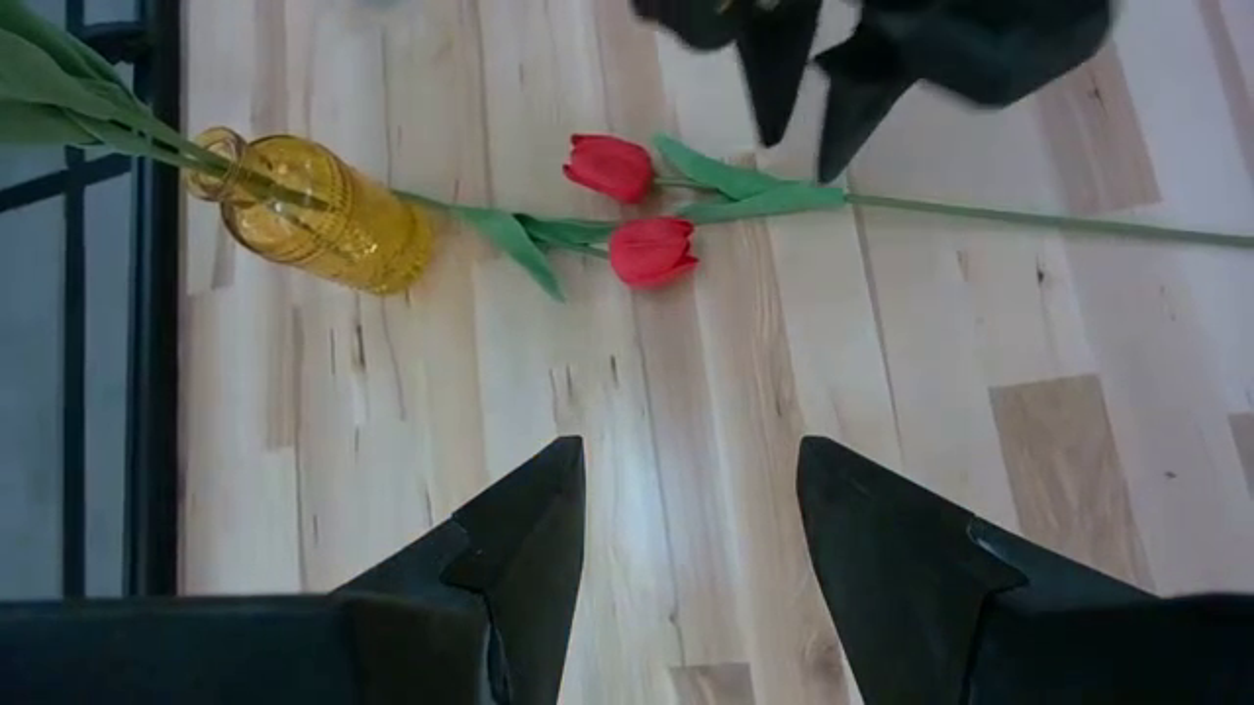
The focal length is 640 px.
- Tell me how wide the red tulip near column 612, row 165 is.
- 1.2 inches
